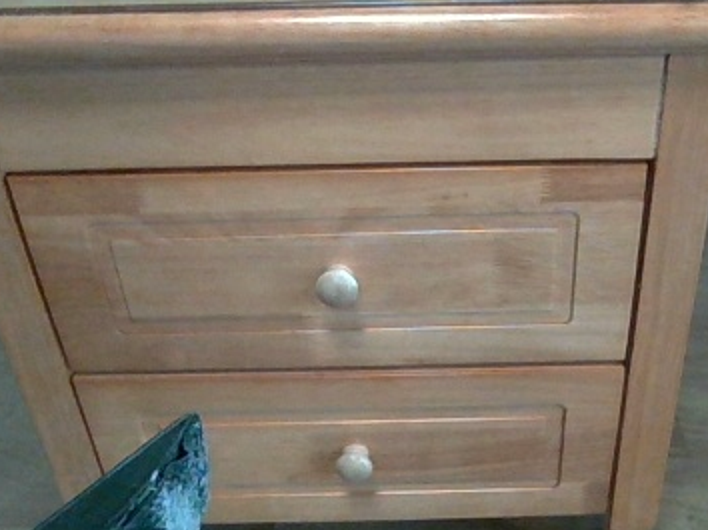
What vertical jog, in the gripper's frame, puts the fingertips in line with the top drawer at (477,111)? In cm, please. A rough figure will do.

down: 8

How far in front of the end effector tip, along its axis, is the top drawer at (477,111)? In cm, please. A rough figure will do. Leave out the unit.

34

